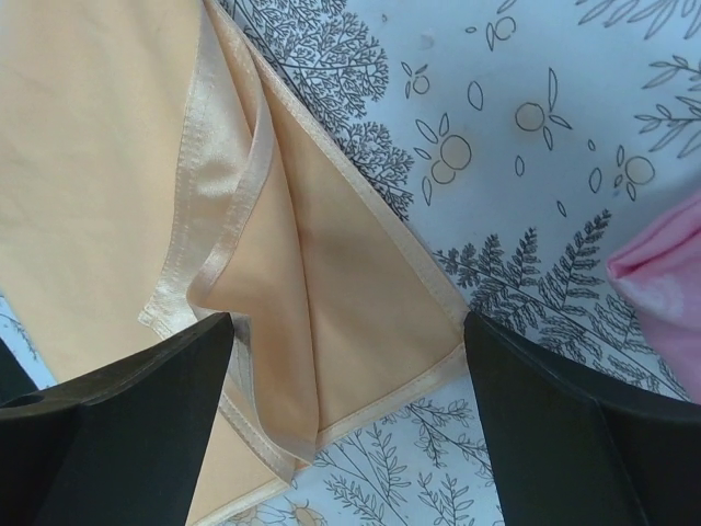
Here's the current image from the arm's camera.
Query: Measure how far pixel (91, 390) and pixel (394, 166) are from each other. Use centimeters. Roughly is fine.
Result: 11 centimetres.
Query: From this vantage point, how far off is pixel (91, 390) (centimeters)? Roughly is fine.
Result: 8 centimetres.
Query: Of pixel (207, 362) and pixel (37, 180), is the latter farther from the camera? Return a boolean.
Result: True
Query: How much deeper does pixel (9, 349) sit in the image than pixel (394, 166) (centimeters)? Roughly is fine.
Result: 16 centimetres.
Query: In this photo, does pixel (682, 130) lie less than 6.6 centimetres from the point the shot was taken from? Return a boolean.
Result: False
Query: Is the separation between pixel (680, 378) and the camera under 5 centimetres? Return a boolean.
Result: False
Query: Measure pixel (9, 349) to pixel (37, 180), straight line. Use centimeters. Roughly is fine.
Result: 15 centimetres.
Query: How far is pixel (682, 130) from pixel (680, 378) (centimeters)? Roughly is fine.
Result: 7 centimetres.
